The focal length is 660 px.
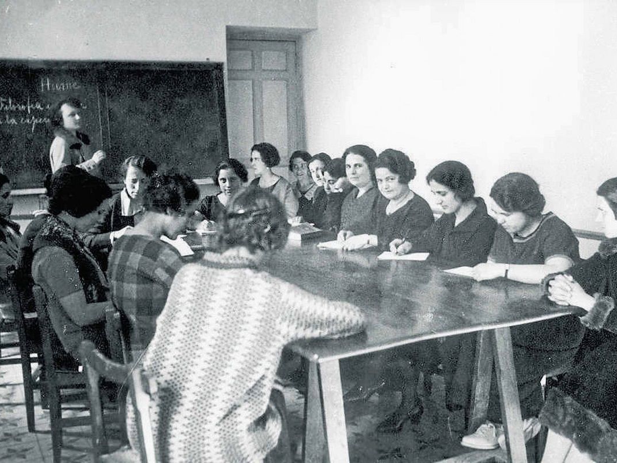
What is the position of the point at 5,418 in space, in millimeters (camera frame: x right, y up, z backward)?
(-1404, -864, -3094)

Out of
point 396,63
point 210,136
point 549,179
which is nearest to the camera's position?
point 549,179

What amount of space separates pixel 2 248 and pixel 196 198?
142 cm

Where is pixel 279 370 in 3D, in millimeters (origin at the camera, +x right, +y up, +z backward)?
(-119, -574, -2738)

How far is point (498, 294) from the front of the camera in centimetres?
228

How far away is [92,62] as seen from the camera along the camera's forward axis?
5427mm

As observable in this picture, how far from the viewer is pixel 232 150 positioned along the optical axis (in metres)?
6.19

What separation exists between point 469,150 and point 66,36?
330 centimetres

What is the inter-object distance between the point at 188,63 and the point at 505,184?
12.7 feet

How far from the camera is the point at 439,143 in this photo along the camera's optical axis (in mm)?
4578

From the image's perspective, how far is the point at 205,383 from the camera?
154cm

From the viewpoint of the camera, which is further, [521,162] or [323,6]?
[323,6]

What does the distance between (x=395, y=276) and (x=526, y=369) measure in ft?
1.98

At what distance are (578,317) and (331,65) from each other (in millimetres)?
4138

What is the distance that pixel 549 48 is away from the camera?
3.59m

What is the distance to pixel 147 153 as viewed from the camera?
18.9 feet

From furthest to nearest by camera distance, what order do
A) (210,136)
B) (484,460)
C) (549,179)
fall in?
(210,136) > (549,179) > (484,460)

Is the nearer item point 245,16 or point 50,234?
point 50,234

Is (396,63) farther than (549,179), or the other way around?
(396,63)

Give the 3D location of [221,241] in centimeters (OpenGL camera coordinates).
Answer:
(-21, -2, -163)

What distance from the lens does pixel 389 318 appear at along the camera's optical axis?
2034 mm

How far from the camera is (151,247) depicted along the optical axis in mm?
2193

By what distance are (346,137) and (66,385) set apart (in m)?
3.79
